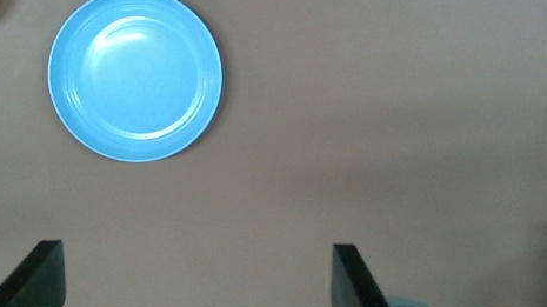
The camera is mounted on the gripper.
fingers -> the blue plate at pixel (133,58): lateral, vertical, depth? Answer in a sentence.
Using the gripper's own axes, the move from the fingertips to the blue plate is 10.2 centimeters to the left, 5.2 centimeters up and 38.4 centimeters forward.
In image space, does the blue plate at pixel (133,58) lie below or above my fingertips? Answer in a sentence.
The blue plate at pixel (133,58) appears above the fingertips in the photo.
